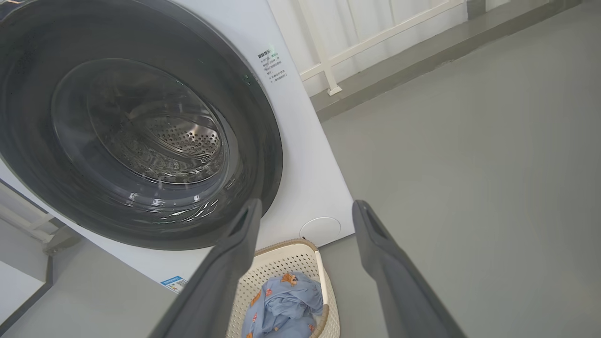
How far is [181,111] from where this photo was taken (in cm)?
41.6

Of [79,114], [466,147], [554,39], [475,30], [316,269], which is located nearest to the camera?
[79,114]

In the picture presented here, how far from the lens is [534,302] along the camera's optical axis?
0.353 m

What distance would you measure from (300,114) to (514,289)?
468 millimetres

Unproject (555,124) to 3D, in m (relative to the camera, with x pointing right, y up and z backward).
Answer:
(0.665, 0.117, -0.573)

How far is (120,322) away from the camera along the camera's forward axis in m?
0.729

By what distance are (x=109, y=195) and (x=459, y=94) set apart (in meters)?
1.070

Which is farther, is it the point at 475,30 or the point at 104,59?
the point at 475,30

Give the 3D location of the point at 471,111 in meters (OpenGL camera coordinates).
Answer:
(0.560, 0.187, -0.744)

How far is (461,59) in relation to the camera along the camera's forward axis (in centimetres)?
100.5

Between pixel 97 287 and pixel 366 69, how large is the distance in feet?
5.230

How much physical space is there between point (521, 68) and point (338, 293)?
0.975 metres

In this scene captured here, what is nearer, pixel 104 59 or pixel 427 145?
pixel 104 59

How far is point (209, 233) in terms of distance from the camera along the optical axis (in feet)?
1.552

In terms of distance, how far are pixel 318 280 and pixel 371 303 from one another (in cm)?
12.0

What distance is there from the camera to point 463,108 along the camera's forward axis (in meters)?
0.770

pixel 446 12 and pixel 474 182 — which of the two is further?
pixel 446 12

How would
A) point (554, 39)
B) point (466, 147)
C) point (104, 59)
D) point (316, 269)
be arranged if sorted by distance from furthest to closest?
1. point (554, 39)
2. point (466, 147)
3. point (316, 269)
4. point (104, 59)

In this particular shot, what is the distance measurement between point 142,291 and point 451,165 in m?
1.054

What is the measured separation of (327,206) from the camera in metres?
0.516

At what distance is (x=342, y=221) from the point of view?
0.552 metres

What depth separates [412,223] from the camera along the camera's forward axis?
0.552 meters

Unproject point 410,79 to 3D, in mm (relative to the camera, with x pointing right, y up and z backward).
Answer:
(516, 415, -1073)
